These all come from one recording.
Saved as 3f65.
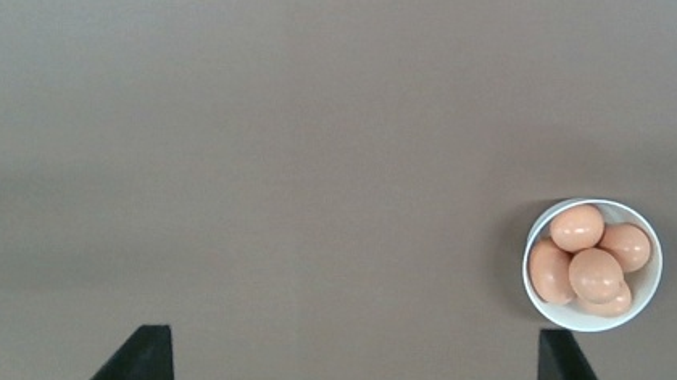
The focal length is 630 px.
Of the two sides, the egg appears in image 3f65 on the right.
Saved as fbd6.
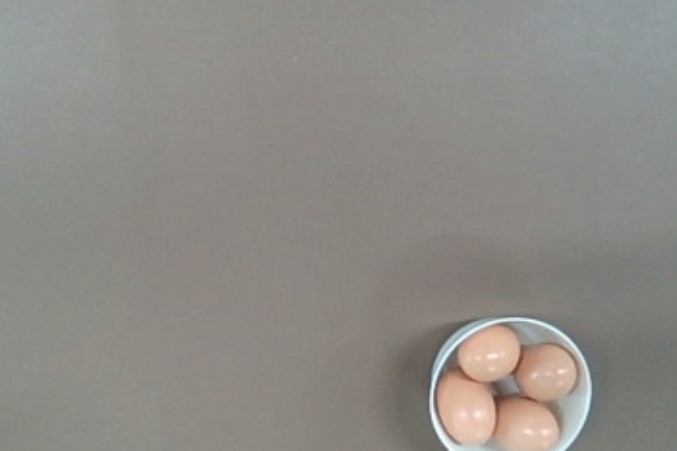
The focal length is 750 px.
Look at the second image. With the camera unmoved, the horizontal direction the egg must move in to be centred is left.
